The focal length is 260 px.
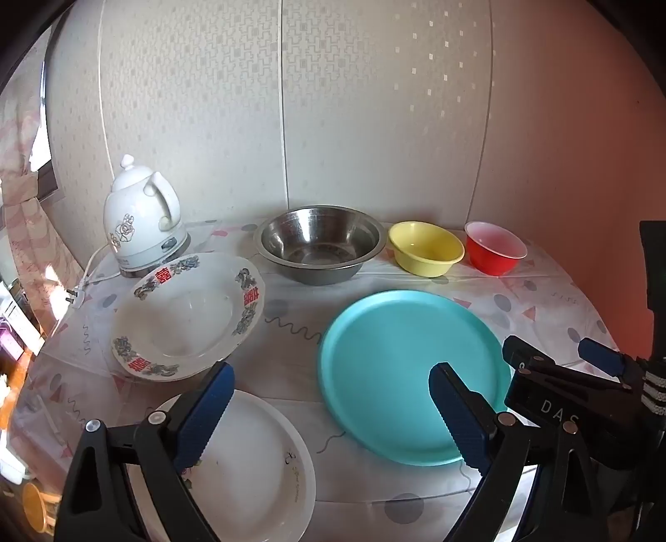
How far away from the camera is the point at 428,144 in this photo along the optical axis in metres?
0.401

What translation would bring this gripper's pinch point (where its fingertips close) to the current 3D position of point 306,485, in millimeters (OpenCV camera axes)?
(-17, 97, 7)

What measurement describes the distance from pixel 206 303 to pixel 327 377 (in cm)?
18.6

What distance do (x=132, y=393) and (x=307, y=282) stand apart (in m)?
0.251

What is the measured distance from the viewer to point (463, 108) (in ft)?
1.134

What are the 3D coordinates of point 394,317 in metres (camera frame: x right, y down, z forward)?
(0.073, 0.030, 0.286)

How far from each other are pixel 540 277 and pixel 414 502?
43.1 centimetres

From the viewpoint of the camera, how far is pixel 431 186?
1.505 ft

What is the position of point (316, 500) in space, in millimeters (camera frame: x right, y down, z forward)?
(-11, 157, 144)

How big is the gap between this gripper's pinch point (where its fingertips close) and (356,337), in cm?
13.8

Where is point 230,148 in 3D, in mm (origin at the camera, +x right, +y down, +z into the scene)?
(-183, -260, 386)

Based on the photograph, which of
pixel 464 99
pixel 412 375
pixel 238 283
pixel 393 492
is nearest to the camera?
pixel 393 492

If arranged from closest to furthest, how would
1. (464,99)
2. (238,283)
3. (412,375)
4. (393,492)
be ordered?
(393,492)
(412,375)
(238,283)
(464,99)

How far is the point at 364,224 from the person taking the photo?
0.375m

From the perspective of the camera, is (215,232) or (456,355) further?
(215,232)

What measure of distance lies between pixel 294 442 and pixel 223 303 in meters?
0.198

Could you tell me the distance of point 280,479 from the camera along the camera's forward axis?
155mm

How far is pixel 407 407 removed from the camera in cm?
20.5

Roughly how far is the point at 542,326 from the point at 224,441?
41.3 centimetres

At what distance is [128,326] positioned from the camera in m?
0.231

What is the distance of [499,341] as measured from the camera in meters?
0.243

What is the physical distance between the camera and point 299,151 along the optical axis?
1.330 feet

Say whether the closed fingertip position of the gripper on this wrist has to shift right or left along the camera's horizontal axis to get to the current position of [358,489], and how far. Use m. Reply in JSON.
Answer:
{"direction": "right", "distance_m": 0.021}

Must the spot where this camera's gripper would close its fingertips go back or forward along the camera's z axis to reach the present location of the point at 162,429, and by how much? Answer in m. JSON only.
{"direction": "back", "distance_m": 0.072}

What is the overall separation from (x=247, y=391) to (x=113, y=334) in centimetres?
17.6

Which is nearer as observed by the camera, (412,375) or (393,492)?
(393,492)

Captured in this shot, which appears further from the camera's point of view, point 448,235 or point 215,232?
point 215,232
